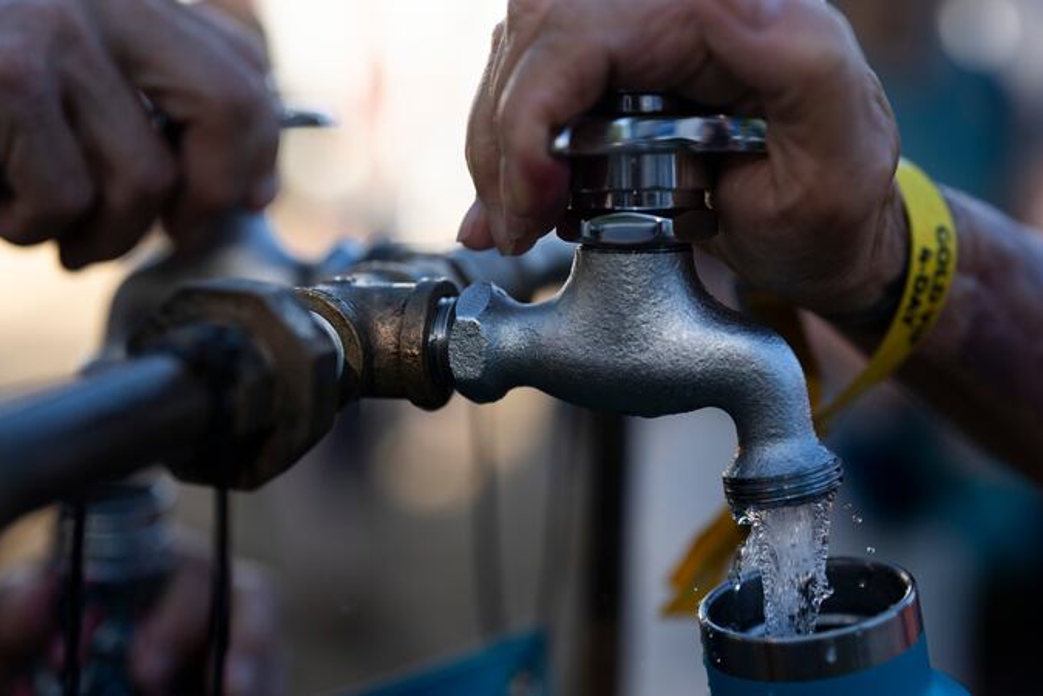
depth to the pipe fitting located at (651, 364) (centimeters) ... 44
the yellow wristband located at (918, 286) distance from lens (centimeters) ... 56
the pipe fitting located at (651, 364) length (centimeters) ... 9
